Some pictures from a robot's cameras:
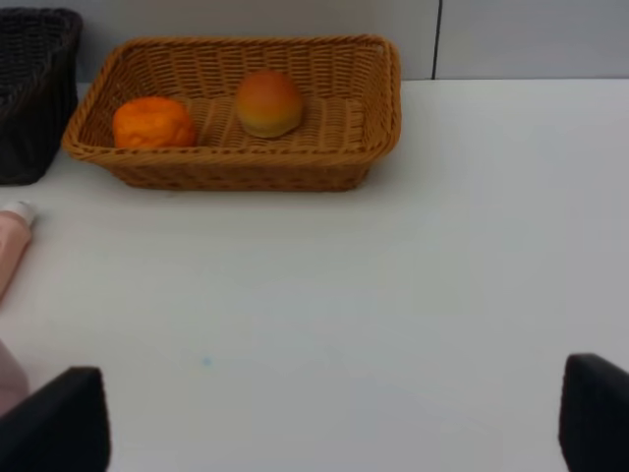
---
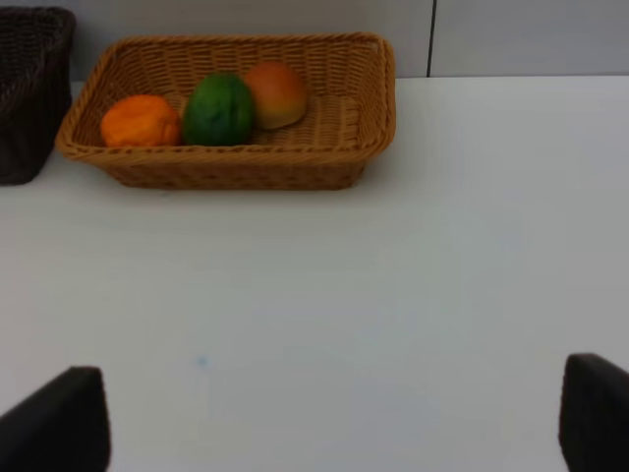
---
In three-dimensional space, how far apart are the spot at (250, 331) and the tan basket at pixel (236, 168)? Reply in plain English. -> My estimate is 14.7 cm.
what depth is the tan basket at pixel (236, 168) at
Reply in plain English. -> Maybe 50.8 cm.
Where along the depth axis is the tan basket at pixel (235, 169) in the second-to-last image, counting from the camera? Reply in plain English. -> Roughly 51.0 cm from the viewpoint.
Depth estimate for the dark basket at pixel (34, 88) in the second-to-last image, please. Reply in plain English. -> The depth is 52.3 cm.
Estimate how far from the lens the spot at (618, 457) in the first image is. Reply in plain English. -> Around 10.0 cm.
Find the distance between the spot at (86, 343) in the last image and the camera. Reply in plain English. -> 44.7 cm, roughly.
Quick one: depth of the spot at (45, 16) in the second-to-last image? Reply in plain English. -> 60.8 cm or so.
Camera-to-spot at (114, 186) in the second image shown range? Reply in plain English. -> Its depth is about 56.6 cm.
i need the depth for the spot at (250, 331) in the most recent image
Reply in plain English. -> I'd estimate 44.4 cm.
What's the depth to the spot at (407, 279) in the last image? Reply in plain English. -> Its depth is about 46.7 cm.
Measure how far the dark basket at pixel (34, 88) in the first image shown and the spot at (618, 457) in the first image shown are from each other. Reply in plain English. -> I'd say 54.2 cm.
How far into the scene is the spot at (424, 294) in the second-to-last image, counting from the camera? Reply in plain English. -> Depth: 45.8 cm.
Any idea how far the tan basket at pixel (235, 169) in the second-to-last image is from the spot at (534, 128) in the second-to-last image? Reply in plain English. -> Just about 29.8 cm.
